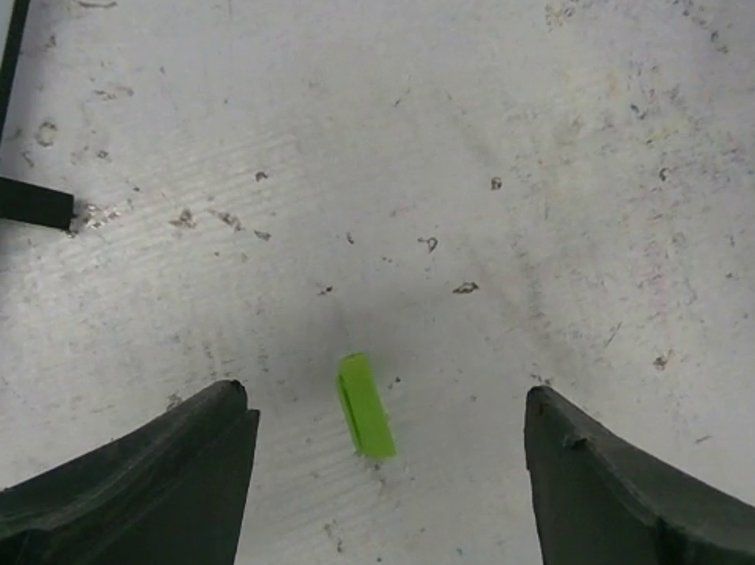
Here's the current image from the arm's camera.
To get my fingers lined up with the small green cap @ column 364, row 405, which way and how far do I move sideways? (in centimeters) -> left: 1.2cm
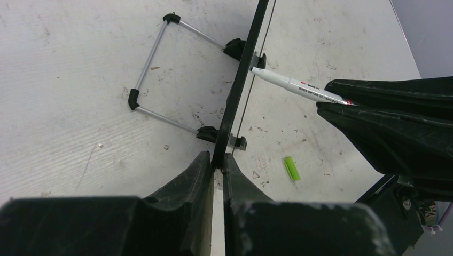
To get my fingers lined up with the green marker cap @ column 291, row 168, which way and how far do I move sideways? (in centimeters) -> right: 11.3cm
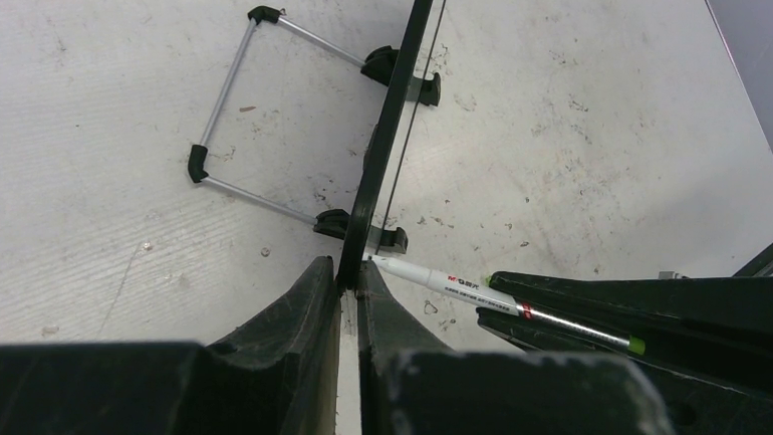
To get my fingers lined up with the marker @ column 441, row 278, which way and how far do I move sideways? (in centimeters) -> right: 4.2cm
